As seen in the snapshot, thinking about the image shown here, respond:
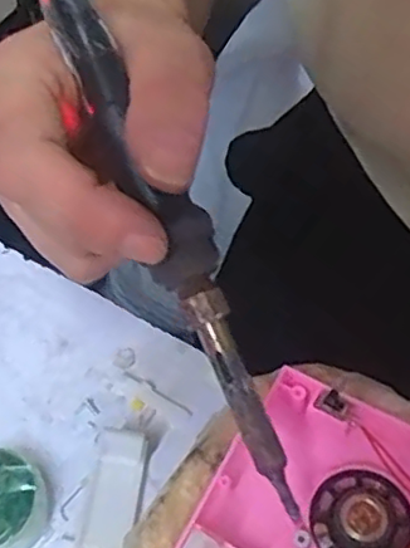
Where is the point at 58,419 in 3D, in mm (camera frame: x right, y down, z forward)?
(-54, 53, 271)

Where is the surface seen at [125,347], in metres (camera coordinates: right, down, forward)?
(-0.031, 0.028, 0.284)

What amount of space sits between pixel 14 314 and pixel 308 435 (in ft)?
0.43

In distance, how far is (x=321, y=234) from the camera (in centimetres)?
44.5

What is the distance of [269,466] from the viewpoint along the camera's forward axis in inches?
7.51

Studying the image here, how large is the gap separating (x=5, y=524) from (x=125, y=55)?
0.15 meters

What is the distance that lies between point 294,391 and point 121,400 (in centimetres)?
7.6

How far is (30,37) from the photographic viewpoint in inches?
8.33

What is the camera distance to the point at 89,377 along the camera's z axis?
0.28 metres

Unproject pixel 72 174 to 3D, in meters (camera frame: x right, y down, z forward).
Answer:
(-0.033, -0.025, 0.179)

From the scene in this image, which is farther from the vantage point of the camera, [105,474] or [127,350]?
[127,350]

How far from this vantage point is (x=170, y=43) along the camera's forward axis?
20.4cm

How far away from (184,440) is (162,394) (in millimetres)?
20

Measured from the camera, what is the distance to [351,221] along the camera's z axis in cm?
44.3

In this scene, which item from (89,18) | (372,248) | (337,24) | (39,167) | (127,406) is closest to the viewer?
(39,167)

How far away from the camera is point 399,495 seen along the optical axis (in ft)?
0.70

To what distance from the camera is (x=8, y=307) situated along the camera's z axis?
0.30 m

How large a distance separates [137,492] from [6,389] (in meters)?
0.07

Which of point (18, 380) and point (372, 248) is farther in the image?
point (372, 248)

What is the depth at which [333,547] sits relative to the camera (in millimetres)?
205

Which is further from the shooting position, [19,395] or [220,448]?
[19,395]

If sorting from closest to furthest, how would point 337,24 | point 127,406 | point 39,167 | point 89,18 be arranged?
1. point 39,167
2. point 89,18
3. point 337,24
4. point 127,406
